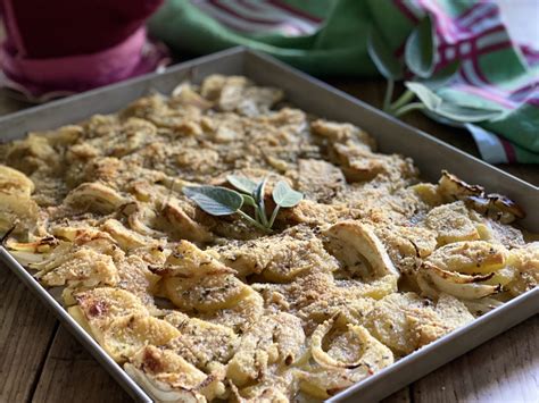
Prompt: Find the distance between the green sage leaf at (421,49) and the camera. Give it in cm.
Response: ~106.1 cm.

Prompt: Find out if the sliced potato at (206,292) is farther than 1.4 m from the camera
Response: No.

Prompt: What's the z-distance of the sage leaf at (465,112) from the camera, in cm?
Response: ~100.7 cm.

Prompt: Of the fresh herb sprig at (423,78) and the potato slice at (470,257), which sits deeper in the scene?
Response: The fresh herb sprig.

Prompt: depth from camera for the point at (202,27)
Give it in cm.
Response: ~115.3 cm.

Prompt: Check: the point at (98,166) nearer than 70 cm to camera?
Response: No.

